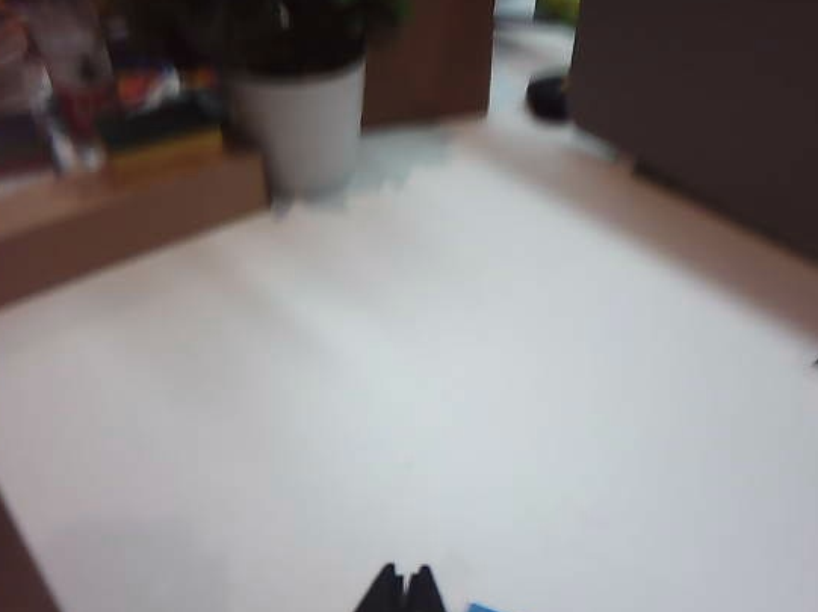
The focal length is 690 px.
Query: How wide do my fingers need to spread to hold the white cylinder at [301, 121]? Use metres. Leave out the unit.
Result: 0.113
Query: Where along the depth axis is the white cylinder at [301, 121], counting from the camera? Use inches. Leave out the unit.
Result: 26.6
